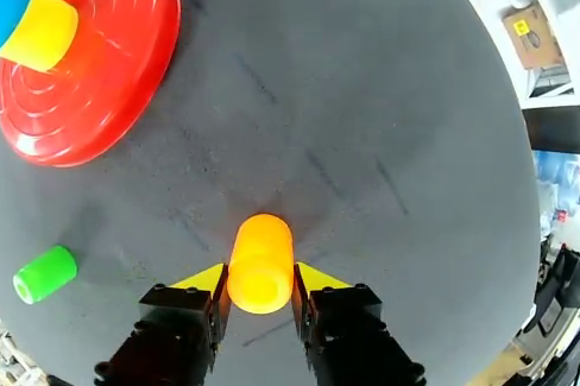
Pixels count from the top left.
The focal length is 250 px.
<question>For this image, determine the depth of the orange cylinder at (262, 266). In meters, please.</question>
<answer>0.091 m</answer>
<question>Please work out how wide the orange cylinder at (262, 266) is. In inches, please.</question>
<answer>1.0 in</answer>
